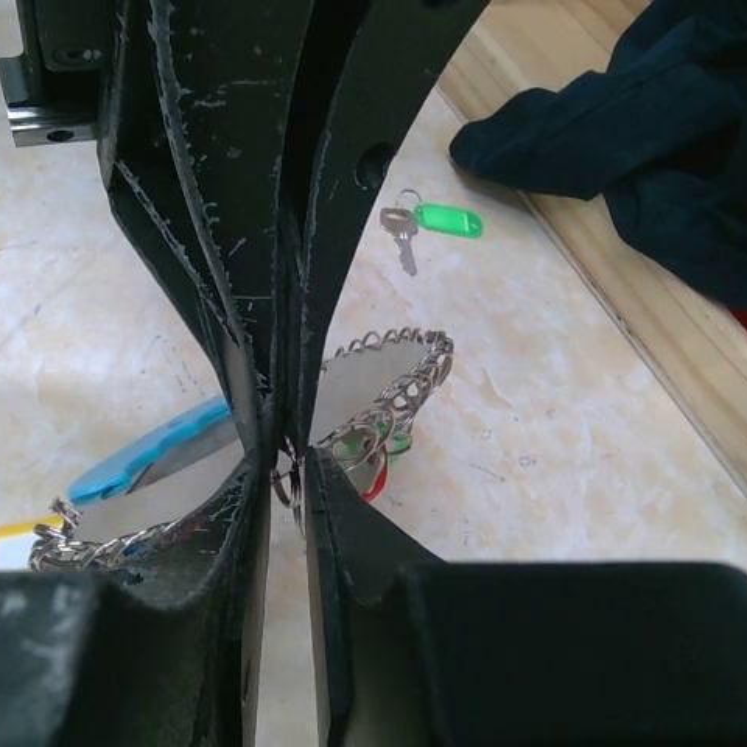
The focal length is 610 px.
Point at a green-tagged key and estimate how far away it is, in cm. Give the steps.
Location: (442, 218)
Edge pixels: (413, 213), (481, 226)
Apparent size = √((481 - 413)² + (226 - 213)²) = 69 px
Physical size ≈ 4.7 cm
Depth = focal length · physical size / apparent size = 610 · 4.7 / 69 = 41.6 cm
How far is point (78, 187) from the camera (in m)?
0.34
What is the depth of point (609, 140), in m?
0.36
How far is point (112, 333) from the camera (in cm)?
29.6
